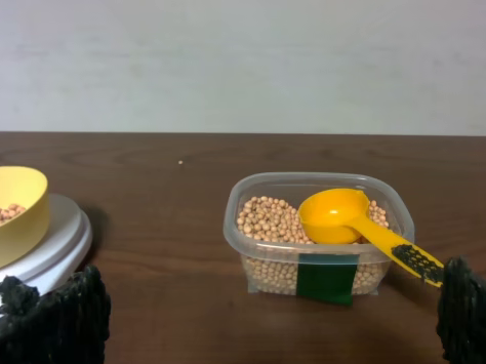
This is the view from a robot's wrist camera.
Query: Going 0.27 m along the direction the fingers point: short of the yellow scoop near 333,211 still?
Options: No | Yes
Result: No
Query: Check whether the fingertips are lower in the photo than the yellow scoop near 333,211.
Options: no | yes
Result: yes
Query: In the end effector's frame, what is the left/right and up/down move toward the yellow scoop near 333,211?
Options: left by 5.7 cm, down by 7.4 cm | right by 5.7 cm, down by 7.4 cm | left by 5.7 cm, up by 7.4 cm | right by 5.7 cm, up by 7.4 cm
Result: right by 5.7 cm, down by 7.4 cm
